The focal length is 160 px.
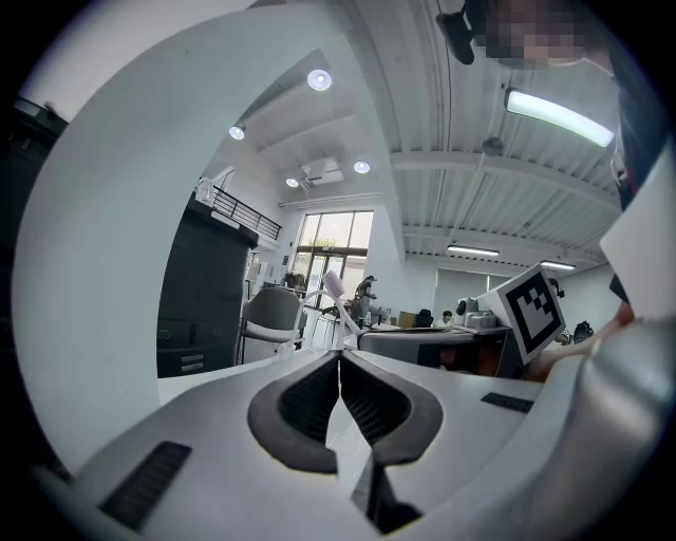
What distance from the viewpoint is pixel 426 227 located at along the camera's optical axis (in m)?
3.16

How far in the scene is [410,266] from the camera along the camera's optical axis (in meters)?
4.82

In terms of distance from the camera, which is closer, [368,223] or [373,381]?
[373,381]

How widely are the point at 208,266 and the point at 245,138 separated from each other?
6566 millimetres

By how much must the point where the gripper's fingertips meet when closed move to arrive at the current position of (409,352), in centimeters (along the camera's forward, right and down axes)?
(1.5, 5.6, 1.7)

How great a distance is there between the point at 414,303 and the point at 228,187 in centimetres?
754.9

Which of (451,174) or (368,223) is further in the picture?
(368,223)

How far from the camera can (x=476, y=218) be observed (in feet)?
7.59

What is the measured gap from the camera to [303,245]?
22.126 feet

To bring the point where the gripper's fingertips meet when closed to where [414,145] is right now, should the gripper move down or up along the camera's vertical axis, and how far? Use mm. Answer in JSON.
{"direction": "up", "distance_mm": 1518}

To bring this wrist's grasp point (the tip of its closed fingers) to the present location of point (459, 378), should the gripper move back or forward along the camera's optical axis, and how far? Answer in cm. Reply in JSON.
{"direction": "back", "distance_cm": 5.2}

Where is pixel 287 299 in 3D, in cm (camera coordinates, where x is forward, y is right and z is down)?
(98.8, -31.4, 17.7)

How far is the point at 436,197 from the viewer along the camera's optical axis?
2.18 metres

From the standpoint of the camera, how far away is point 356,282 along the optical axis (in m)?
5.68

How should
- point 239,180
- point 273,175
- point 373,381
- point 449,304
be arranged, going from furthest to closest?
point 273,175
point 239,180
point 449,304
point 373,381

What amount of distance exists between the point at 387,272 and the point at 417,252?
1182 mm

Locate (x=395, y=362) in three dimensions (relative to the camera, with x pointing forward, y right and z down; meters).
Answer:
(0.083, 0.034, 0.053)

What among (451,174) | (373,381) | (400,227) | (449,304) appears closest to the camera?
(373,381)

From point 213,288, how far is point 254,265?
696.9 centimetres

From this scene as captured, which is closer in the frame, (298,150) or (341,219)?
(298,150)

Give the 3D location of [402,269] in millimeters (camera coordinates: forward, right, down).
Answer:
(4897, 2120, -66)

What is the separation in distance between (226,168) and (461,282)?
9.05m

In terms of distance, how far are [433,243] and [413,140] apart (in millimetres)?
3119

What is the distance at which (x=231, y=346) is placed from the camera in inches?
25.44

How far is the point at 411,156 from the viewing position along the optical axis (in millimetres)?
1533

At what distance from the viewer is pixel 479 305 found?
13.6 cm

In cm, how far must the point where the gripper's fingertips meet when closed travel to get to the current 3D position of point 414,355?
6.4
